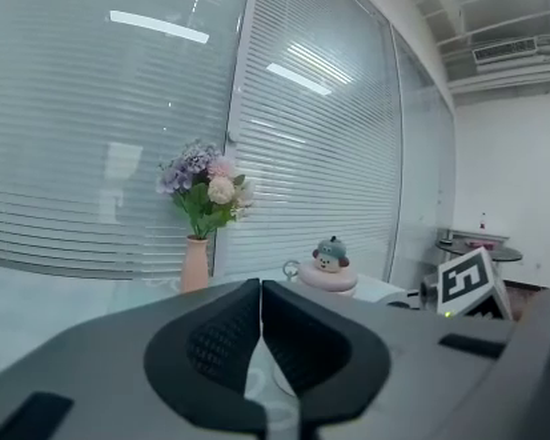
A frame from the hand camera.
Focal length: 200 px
point (428, 46) farther than point (345, 164) by: 0.657 m
larger camera distance point (372, 195) or point (147, 151): Point (372, 195)
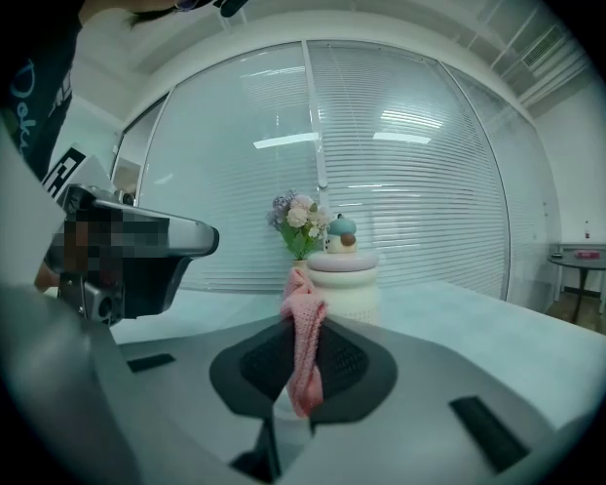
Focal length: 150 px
larger camera distance point (189, 234) or point (236, 308): Point (236, 308)
